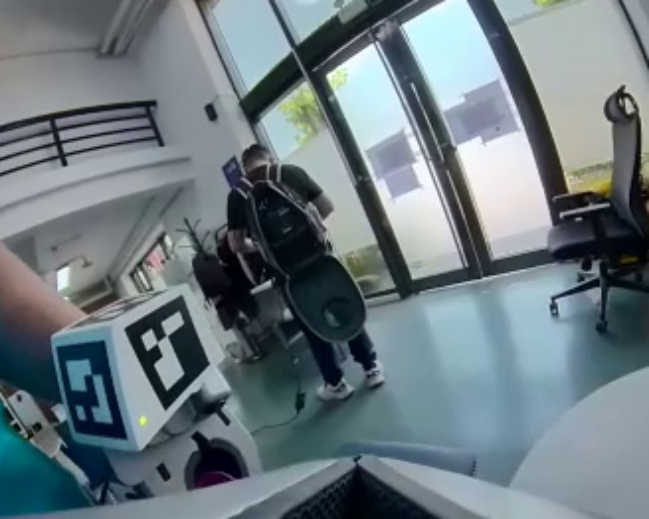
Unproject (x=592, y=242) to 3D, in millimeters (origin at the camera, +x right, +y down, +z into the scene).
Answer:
(1323, -140, 1170)

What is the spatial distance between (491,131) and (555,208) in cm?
81.3

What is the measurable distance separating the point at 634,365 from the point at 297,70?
11.688 ft

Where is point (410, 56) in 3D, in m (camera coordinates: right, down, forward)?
(0.692, -1.783, 2.352)

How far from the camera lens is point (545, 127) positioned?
1.908m

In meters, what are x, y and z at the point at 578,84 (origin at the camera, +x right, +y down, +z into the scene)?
(1.828, -1.416, 1.683)

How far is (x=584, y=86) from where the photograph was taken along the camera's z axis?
65.38 inches

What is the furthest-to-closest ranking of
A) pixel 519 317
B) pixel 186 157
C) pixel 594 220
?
1. pixel 186 157
2. pixel 519 317
3. pixel 594 220

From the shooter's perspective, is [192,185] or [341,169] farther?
[192,185]

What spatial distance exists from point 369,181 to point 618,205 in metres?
2.131

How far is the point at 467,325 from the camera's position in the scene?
192.5cm

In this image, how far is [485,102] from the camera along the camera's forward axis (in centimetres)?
214.4

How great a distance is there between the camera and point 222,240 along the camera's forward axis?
3.506m

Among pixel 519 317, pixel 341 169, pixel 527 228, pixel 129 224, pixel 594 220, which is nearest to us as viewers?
pixel 594 220

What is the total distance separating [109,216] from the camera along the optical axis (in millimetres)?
4148

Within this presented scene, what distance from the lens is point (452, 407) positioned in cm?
126.6

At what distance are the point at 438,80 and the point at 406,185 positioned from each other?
0.964 m

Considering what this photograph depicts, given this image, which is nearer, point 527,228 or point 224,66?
point 527,228

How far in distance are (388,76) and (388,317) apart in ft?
7.305

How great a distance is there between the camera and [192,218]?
4287mm

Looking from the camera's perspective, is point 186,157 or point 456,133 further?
point 186,157

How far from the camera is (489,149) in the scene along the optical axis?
2250 millimetres

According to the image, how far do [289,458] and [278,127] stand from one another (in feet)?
10.785
